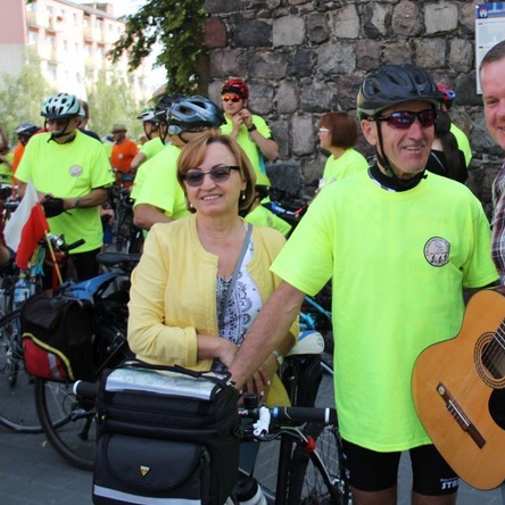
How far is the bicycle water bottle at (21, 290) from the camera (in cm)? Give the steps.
Edge pixels: (21, 272), (21, 306)
Real span ≈ 24.2 cm
Span in pixels = 306 − 272 = 34 px
Focal length ≈ 880 px
Depth = focal length × real span ÷ span in pixels = 880 × 24.2 ÷ 34 = 626.4 cm
